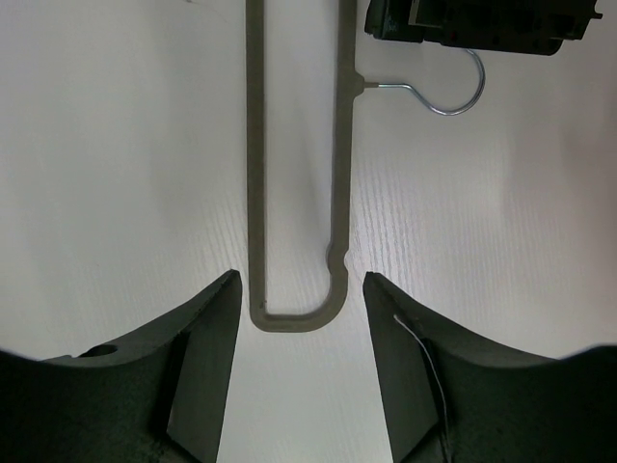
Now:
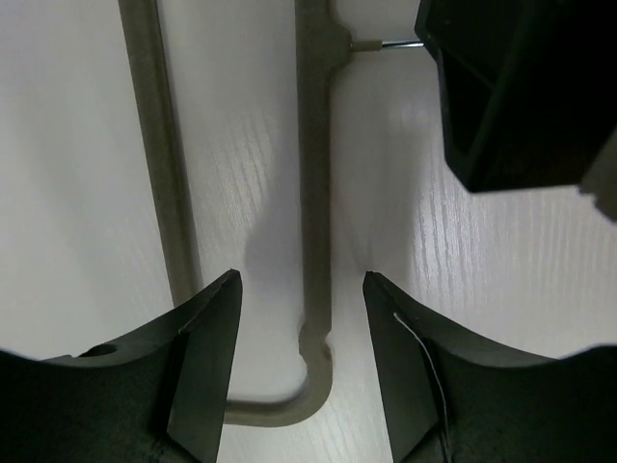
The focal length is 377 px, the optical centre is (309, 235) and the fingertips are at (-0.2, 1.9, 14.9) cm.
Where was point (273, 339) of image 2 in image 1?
[307, 257]
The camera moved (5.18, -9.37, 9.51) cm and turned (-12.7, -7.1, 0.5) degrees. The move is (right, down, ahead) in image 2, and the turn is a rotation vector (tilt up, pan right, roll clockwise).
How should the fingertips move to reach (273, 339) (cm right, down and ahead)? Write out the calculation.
In image 1: (307, 257)
Lens distortion: small
With the camera's turn undone = (307, 257) rotated by (12.7, 7.1, -0.5) degrees = (354, 172)
Shift in y = 172 - 339 = -167 px
Pixels from centre = 172 - 235 = -63 px
Depth = (focal length * move down - pixels from centre * move ahead) / shift = (377 * (-9.37) - (-63) * 9.51) / (-167) = (-3532.49 - (-599.13)) / (-167) = -2933.36 / (-167) = 17.6 cm
Right of the camera = (x - centre x) * depth / focal length = (273 - 309) * 17.6 / 377 = -1.7 cm
Down from the camera = (y - centre y) * depth / focal length = (339 - 235) * 17.6 / 377 = 4.9 cm
From the fingertips = (right, down, depth) - fingertips = (-1.7, 4.9, 17.6) - (-0.2, 1.9, 14.9) = (-1.5, 3.0, 2.7) cm
Between the fingers? no
